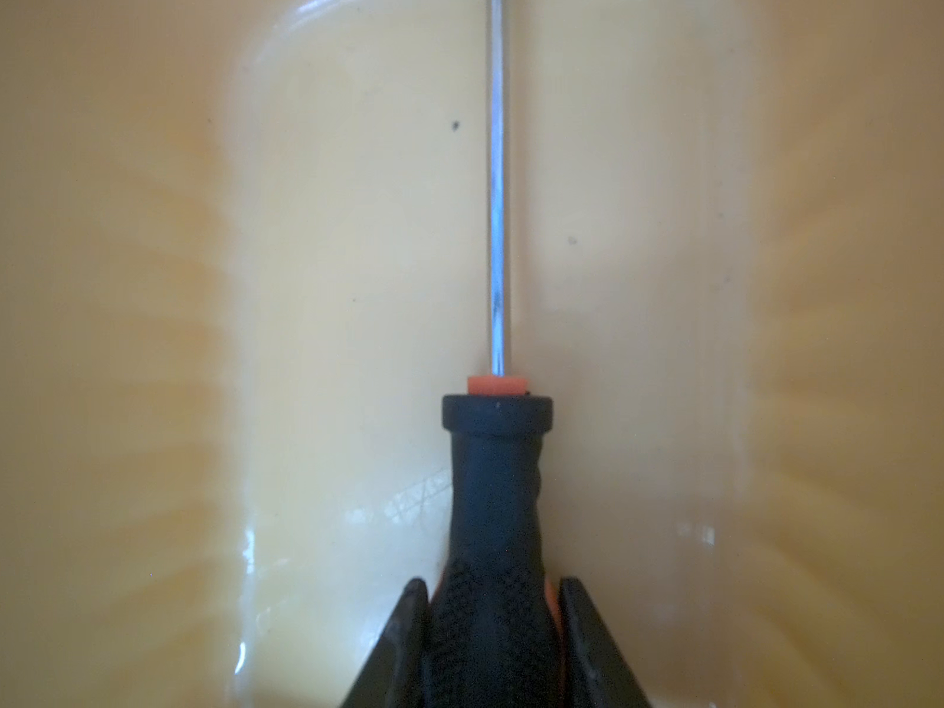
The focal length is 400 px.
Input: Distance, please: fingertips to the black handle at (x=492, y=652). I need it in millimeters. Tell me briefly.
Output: 19 mm in a straight line.
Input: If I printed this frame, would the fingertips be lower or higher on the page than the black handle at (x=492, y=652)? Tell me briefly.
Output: The fingertips are higher in the frame.
